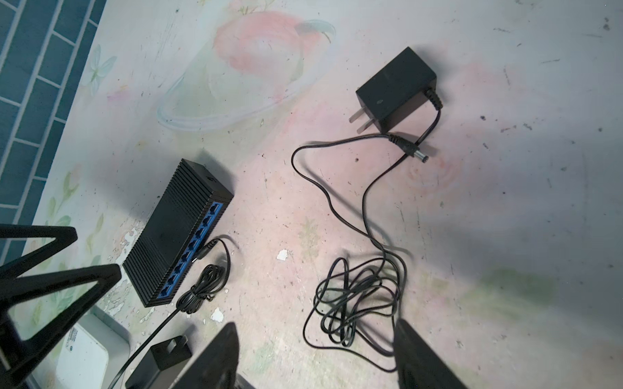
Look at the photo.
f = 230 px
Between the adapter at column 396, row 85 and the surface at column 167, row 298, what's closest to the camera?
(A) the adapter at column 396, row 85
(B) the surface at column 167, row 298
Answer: (A)
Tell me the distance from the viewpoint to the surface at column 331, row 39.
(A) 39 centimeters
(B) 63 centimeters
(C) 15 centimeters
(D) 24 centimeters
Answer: (D)
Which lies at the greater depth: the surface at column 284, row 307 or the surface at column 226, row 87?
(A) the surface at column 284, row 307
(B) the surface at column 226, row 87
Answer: (B)
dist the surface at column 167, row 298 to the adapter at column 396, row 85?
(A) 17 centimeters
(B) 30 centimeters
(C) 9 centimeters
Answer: (B)
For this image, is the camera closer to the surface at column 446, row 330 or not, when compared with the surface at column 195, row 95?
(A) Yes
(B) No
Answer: (A)
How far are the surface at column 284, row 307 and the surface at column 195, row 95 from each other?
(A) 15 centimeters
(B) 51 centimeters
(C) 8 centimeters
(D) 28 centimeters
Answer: (D)
